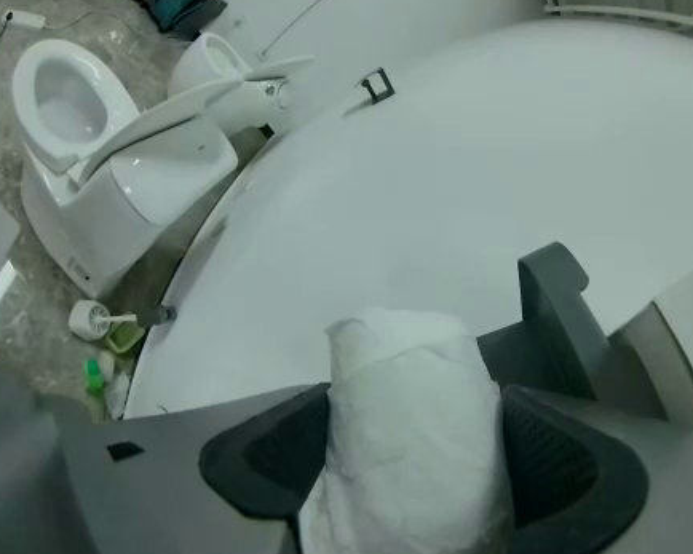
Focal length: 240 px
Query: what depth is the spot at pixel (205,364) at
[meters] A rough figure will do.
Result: 0.41
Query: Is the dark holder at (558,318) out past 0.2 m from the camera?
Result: nope
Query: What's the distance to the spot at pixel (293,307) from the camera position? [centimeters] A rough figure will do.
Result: 35
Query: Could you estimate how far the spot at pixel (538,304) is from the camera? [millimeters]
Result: 96
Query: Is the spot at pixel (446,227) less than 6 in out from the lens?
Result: nope
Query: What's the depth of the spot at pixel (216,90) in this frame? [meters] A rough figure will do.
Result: 1.06
